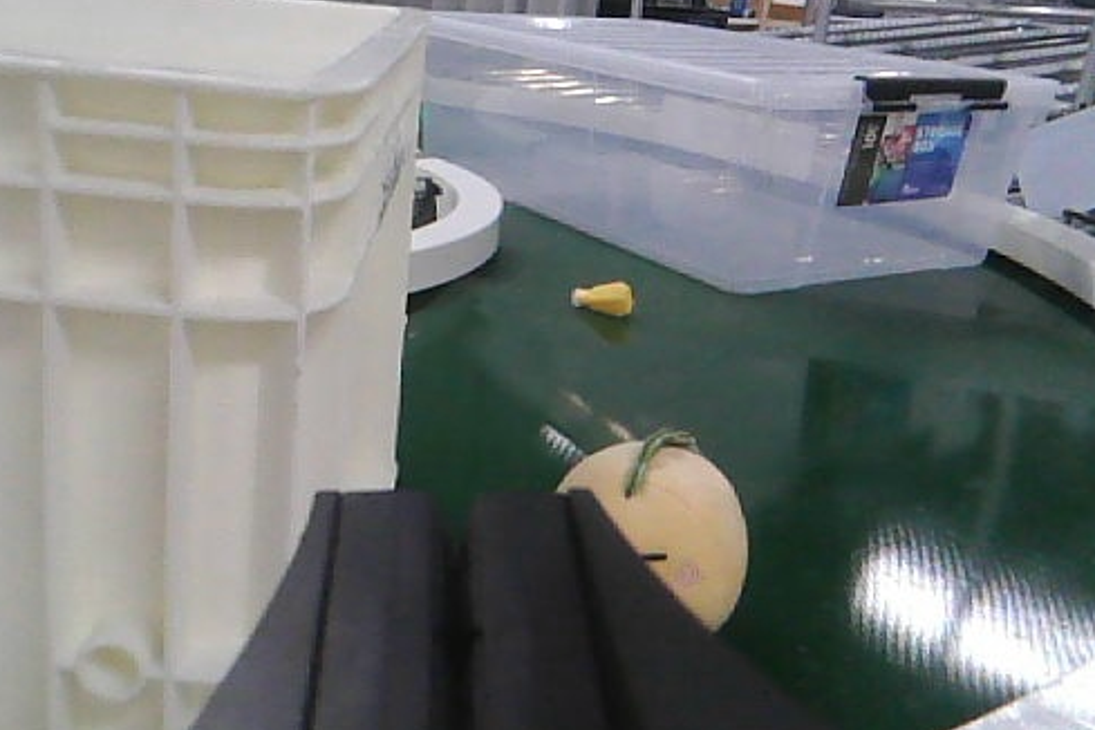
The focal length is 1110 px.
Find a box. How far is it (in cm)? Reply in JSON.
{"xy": [75, 234], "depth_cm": 24.4}
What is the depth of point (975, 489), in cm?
58.8
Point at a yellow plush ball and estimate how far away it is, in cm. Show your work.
Location: (670, 502)
Endpoints: (608, 448), (745, 574)
Size in pixels = sqrt((745 - 608)**2 + (574 - 448)**2) = 186 px
True size ~ 6.6 cm
Depth = focal length * true size / size in pixels = 1110 * 6.6 / 186 = 39.4 cm
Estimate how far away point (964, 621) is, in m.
0.464
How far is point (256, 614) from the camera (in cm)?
27.2
